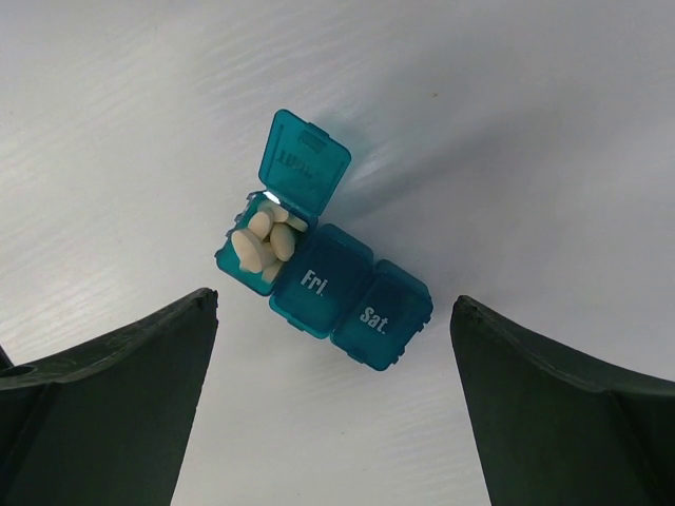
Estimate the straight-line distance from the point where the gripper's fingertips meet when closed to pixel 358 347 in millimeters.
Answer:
30

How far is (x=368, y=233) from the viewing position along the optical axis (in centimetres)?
18.0

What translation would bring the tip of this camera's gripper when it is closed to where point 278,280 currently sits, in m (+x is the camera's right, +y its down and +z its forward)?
(-0.021, -0.007, 0.017)

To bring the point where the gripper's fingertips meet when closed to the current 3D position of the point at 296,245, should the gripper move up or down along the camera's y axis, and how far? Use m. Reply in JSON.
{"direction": "up", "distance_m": 0.021}

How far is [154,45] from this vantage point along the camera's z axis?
0.562ft

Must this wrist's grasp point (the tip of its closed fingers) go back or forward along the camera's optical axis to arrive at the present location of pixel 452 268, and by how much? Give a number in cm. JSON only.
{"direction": "forward", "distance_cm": 3.0}

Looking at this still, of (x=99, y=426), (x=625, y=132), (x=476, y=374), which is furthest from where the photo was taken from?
(x=625, y=132)

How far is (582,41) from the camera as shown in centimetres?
15.2

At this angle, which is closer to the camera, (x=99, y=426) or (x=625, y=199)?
(x=99, y=426)

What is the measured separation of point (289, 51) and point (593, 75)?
0.117 meters

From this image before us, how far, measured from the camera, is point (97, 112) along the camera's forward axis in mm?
182

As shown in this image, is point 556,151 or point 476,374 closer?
point 476,374

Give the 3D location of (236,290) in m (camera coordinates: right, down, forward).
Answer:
(-0.048, 0.018, 0.195)

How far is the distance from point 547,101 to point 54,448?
0.181 meters

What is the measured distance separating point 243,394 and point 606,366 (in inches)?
6.73

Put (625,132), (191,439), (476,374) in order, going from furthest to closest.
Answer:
(191,439)
(625,132)
(476,374)

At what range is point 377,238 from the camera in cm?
18.1

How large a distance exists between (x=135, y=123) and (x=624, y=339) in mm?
235

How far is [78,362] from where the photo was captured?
0.082 metres

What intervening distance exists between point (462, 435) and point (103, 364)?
0.174m

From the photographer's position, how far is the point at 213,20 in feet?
0.544

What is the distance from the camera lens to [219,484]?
22.7 cm

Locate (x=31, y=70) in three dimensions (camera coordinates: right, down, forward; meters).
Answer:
(-0.136, -0.081, 0.180)

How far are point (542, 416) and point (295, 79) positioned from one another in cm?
14.7

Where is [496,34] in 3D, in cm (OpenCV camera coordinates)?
(5.9, -8.3, 15.5)

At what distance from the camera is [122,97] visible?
0.585ft

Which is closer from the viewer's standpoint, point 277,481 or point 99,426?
point 99,426
